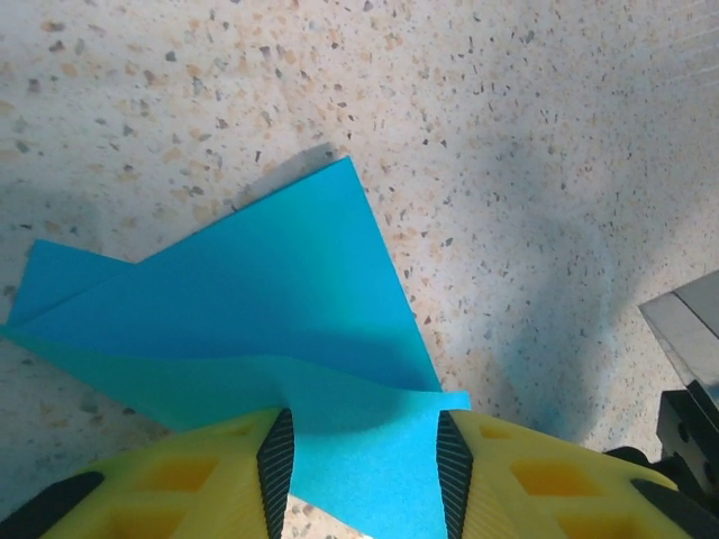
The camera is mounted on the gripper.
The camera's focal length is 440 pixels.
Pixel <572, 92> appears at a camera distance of 18.9 cm.
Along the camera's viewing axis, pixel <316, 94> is 10.9 cm out.
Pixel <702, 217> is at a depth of 31.1 cm.
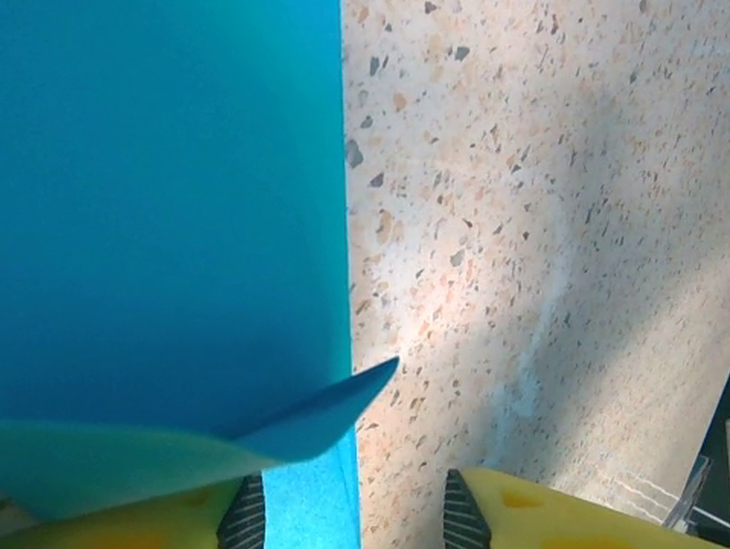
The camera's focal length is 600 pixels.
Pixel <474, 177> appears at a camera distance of 11.4 cm.
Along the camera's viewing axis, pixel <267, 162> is 7.5 cm out.
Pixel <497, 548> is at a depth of 6.6 cm.
